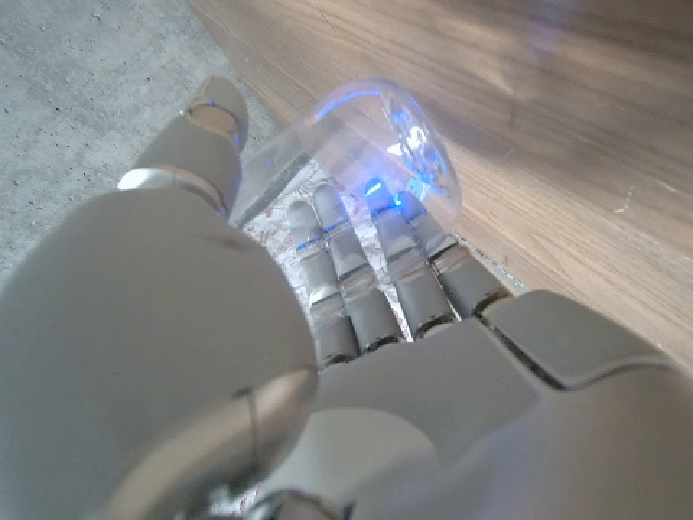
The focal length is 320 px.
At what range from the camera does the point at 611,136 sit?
11.0 centimetres

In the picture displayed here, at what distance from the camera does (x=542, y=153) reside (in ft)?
0.478

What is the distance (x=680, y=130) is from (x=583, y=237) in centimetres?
8.1

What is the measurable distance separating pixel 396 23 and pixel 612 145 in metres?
0.118

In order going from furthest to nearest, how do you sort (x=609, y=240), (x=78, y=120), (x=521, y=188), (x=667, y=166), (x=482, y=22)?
(x=78, y=120), (x=521, y=188), (x=609, y=240), (x=482, y=22), (x=667, y=166)

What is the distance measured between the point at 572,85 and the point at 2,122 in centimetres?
88.7

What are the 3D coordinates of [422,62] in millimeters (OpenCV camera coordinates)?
(42, -98, 174)

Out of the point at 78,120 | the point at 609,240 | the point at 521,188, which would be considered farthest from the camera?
the point at 78,120

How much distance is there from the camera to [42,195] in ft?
2.416

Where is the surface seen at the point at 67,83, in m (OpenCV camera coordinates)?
(-0.512, -0.300, 0.660)

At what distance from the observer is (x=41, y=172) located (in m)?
0.713

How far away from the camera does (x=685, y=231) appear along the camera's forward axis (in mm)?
111

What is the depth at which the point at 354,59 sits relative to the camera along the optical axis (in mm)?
241

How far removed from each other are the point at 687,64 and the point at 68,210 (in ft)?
3.225

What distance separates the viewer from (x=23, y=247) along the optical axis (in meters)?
0.769

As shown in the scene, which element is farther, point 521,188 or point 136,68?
point 136,68

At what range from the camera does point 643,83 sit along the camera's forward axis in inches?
3.55

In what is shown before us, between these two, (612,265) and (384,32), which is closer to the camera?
(612,265)

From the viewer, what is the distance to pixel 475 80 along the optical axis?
149 mm

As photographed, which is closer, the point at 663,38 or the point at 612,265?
the point at 663,38

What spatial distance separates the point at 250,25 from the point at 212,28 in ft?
0.989

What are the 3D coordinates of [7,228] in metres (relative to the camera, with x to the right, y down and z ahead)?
(-0.687, -0.057, 0.736)
